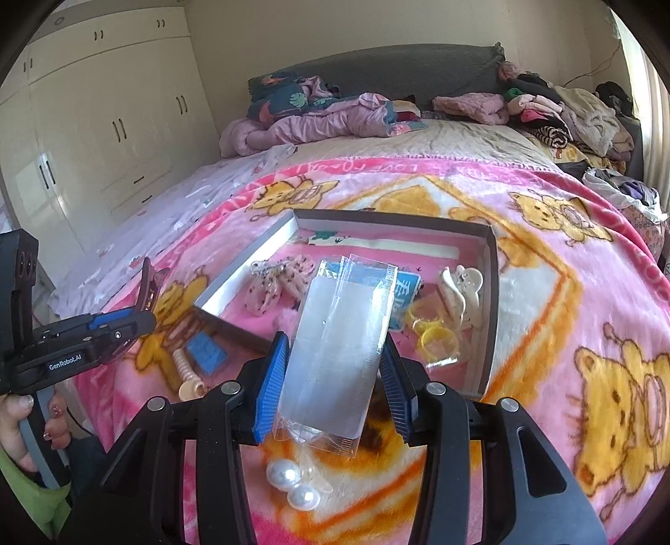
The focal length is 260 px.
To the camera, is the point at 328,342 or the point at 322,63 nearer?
the point at 328,342

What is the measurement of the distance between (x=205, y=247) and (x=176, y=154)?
236.5 centimetres

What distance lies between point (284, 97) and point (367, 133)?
0.569 m

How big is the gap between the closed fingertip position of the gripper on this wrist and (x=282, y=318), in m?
0.112

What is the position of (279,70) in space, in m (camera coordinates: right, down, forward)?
(-0.488, -1.897, 1.779)

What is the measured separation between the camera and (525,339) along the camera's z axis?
0.185 m

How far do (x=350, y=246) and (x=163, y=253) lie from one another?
0.443m

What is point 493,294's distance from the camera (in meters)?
0.204

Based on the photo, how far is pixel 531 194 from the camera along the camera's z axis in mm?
404

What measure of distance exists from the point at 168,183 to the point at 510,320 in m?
2.728

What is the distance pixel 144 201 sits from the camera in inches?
71.98

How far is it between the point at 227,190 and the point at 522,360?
0.879m

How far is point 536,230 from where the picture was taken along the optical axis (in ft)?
1.002

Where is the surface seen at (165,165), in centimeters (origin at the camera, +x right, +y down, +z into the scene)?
(-162.5, -106.9, 194.7)

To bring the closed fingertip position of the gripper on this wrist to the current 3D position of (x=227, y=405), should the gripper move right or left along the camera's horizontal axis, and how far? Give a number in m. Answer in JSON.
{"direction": "left", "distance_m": 0.032}

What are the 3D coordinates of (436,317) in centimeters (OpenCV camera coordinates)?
(9.5, 3.8, 21.9)

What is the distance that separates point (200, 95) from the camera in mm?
2065

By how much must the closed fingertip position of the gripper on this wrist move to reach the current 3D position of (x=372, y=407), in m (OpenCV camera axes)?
(0.031, 0.068, 0.055)

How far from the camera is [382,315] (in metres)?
0.114

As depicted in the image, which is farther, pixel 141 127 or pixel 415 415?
pixel 141 127

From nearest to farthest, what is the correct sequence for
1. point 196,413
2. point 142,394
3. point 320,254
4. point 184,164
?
point 196,413
point 142,394
point 320,254
point 184,164

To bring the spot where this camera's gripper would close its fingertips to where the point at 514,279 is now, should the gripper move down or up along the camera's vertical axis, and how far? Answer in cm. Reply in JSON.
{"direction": "up", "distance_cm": 3.2}

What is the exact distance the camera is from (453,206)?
40.9 centimetres

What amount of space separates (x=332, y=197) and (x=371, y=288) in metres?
0.427

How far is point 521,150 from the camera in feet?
2.196

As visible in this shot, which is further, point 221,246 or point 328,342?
point 221,246

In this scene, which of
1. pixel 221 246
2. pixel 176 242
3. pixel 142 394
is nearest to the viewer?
pixel 142 394
